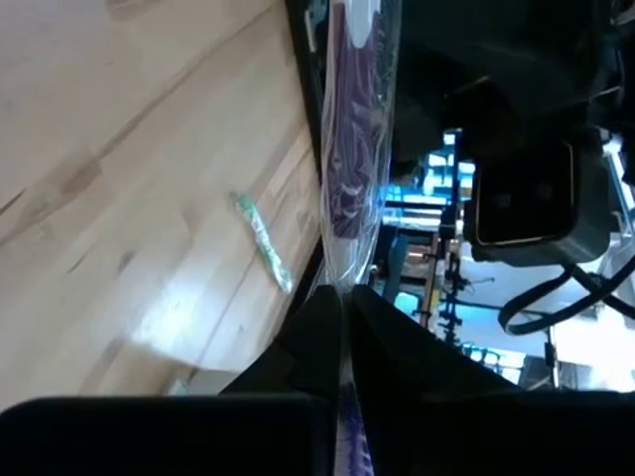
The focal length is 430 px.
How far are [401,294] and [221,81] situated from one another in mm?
3563

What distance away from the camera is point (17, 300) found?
8.87 inches

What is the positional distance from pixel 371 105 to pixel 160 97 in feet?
0.838

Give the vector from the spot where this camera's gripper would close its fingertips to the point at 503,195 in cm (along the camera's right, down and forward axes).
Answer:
(7.5, -3.7, 8.6)

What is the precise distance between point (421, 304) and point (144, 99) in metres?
3.560

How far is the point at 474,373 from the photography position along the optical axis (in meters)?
0.064

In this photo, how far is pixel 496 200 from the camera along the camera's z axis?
0.196 m

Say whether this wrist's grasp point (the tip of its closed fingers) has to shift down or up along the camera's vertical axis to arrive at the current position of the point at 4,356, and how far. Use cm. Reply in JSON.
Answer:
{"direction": "down", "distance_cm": 4.4}

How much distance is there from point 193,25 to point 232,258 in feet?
0.706

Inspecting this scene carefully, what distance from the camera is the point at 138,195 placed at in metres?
0.303

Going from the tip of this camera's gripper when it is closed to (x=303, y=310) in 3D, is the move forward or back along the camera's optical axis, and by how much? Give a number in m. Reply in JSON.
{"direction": "back", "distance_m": 0.020}

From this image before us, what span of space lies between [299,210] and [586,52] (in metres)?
0.484

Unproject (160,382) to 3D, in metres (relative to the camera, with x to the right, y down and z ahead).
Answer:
(-0.127, 0.117, 0.346)

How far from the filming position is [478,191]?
0.668 feet

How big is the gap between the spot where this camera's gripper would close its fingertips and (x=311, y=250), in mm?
563

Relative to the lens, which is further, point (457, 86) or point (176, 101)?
point (176, 101)

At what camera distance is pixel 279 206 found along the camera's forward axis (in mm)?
541

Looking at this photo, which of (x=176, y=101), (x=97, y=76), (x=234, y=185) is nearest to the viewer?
(x=97, y=76)

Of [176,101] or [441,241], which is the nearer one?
[176,101]

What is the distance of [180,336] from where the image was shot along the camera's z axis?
0.366m

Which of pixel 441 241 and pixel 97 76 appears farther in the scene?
pixel 441 241

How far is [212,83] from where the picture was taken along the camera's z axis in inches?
14.92

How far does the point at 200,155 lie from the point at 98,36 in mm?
128

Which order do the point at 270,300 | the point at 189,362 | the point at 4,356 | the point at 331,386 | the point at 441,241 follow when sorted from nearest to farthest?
the point at 331,386 < the point at 4,356 < the point at 189,362 < the point at 270,300 < the point at 441,241

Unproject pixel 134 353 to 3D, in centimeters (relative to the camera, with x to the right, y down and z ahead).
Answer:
(-13.5, 8.5, 31.4)

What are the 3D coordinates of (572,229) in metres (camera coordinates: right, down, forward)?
(0.102, -0.003, 0.173)

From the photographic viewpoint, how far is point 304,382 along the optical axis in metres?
0.061
